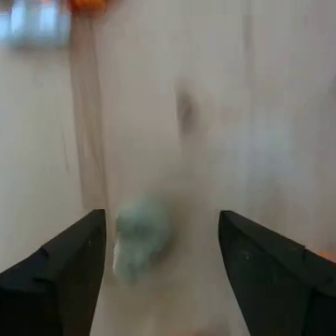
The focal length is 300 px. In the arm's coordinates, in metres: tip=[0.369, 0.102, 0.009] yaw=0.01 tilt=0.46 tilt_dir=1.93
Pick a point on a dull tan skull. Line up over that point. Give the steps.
Dull tan skull: at (135, 240)
Spot straight below the gripper: (166, 220)
Error right in the image ≈ -0.013 m
Error up in the image ≈ -0.008 m
Image right, in the arm's axes = (cos(yaw), sin(yaw)) = (cos(0.01), sin(0.01)) = (1.000, 0.010)
Image up, in the arm's axes = (-sin(yaw), cos(yaw)) = (-0.010, 1.000)
Move = error right × image right + error up × image up = -0.013 × (1.000, 0.010) + (-0.008) × (-0.010, 1.000) = (-0.013, -0.008) m
Target = tip + move = (0.369, 0.102) + (-0.013, -0.008) = (0.356, 0.094) m
Length of the move = √((-0.013)² + (-0.008)²) = 0.015 m
Lined up to begin with (within 0.02 m)? 0.015 < 0.02, so yes
